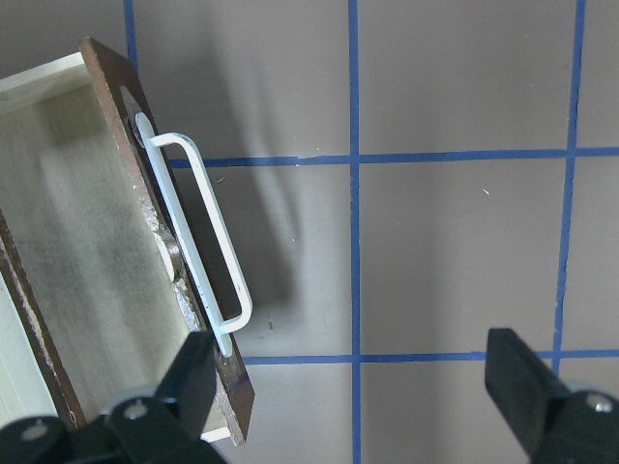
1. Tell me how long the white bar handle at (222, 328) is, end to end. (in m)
Roughly 0.174 m at its longest.
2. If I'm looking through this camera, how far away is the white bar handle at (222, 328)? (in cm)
38.5 cm, roughly.
